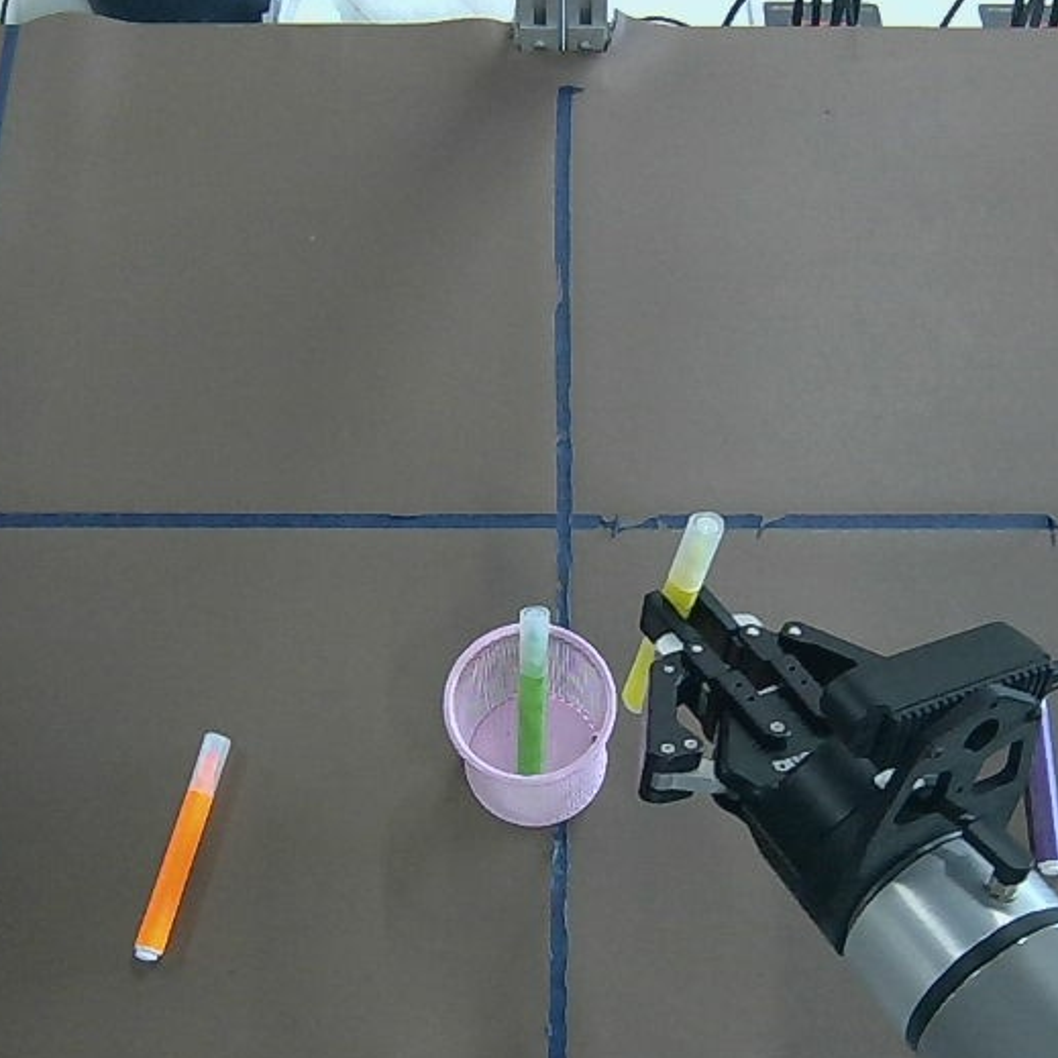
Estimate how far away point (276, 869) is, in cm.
81.9
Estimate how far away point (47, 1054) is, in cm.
78.2
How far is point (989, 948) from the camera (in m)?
0.48
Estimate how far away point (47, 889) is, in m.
0.81
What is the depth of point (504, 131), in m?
1.01
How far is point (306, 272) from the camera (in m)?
0.97
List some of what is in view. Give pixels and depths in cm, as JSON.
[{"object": "orange highlighter pen", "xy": [215, 747], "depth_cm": 83.4}, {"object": "green highlighter pen", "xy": [531, 730], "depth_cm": 79.3}, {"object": "aluminium frame post", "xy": [563, 7], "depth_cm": 99.2}, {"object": "pink mesh pen holder", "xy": [529, 730], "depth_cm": 79.3}]
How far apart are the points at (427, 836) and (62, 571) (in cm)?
29.0
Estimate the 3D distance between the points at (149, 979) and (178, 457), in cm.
33.2
